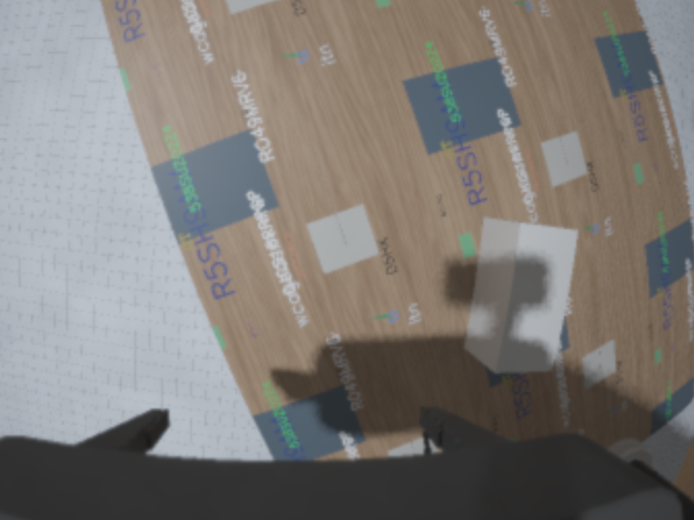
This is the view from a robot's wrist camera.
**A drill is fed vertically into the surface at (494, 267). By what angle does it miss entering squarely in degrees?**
90

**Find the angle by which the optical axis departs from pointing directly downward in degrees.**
13

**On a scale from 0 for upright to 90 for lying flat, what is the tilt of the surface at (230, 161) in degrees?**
90

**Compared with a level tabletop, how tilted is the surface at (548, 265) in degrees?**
0

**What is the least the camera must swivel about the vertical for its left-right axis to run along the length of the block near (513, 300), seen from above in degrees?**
84

